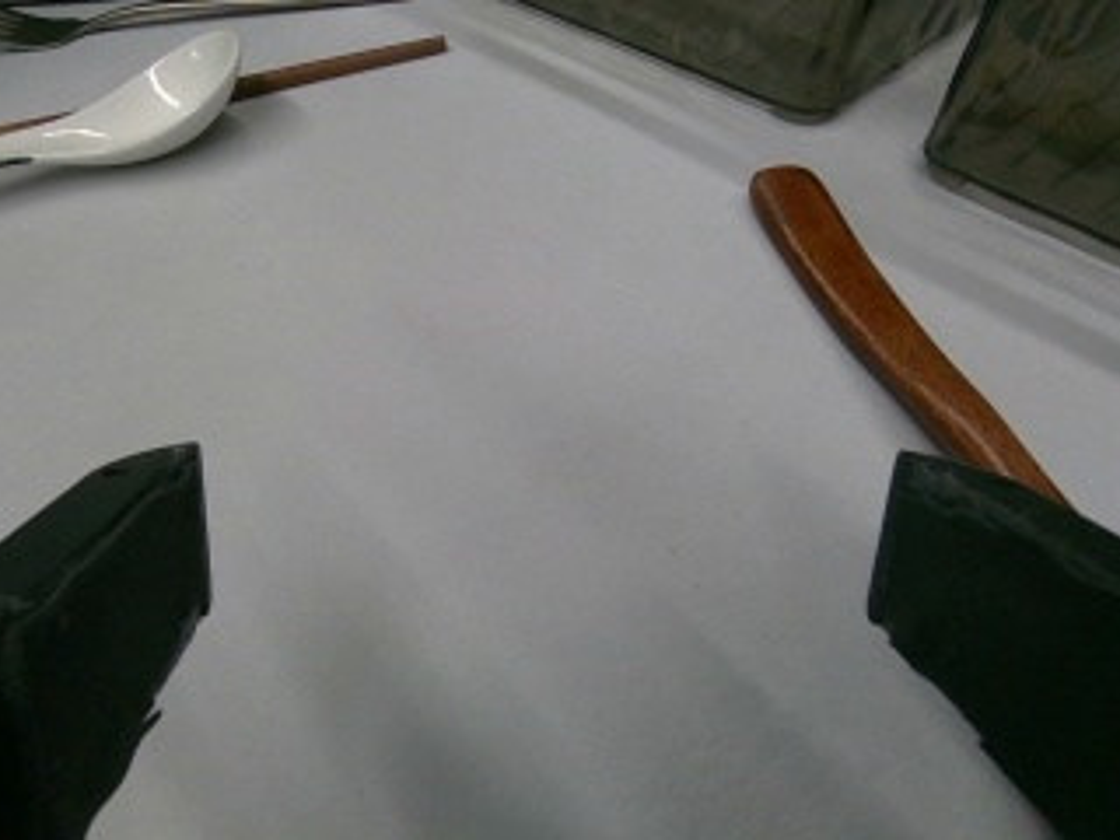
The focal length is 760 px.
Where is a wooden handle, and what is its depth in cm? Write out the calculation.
Location: (852, 292)
Edges: (873, 367), (920, 330)
Size in the image = √((920 - 873)² + (367 - 330)²) = 60 px
Actual size ≈ 1.2 cm
Distance from the camera = focal length · actual size / size in the image = 760 · 1.2 / 60 = 15.2 cm
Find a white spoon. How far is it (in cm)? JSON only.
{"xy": [166, 103], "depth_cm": 21.9}
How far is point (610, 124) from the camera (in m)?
0.212
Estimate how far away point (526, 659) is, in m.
0.124
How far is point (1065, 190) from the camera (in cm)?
16.3
